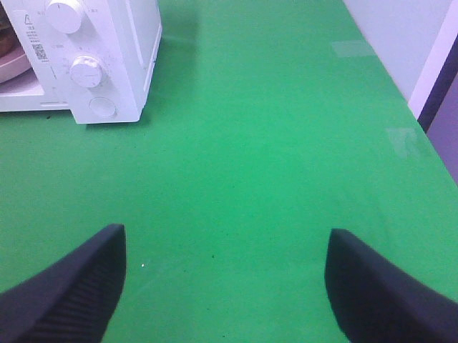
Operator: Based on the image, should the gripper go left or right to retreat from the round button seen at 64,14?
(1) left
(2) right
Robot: (2) right
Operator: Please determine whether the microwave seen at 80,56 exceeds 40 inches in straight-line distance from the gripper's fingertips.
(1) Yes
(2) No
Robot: (2) No
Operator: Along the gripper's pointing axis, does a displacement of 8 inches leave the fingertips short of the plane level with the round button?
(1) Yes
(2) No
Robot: (1) Yes
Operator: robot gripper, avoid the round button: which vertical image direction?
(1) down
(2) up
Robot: (1) down
